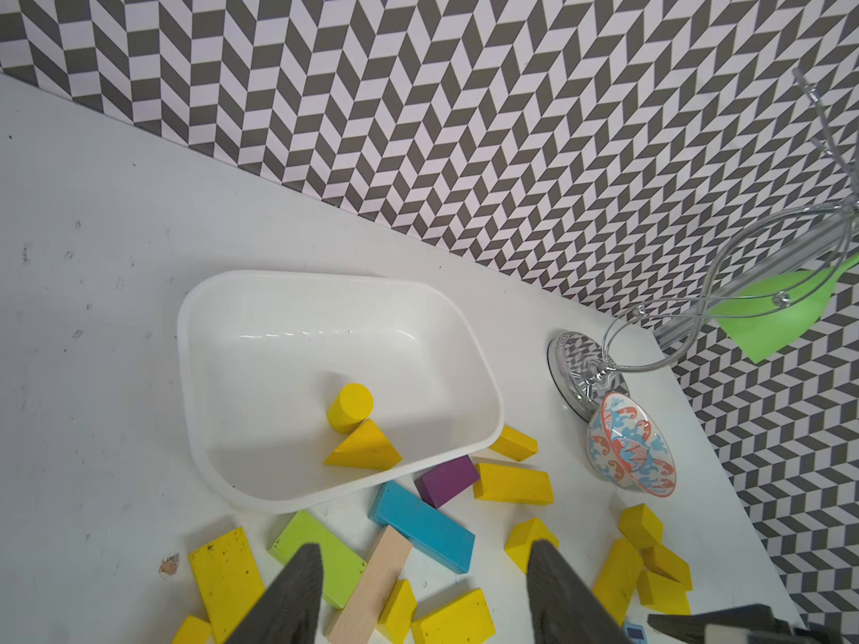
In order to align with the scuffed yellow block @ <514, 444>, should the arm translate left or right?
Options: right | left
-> right
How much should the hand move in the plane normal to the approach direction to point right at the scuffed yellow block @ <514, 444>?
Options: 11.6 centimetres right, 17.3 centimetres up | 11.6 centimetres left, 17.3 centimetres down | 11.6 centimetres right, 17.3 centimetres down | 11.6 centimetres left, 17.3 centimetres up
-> 11.6 centimetres right, 17.3 centimetres down
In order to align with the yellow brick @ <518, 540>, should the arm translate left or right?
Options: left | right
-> right
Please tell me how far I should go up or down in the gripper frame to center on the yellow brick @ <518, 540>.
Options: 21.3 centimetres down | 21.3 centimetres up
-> 21.3 centimetres down
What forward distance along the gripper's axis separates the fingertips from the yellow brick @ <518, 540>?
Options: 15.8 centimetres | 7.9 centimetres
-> 15.8 centimetres
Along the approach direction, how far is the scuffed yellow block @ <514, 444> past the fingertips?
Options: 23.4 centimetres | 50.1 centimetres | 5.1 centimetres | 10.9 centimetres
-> 23.4 centimetres
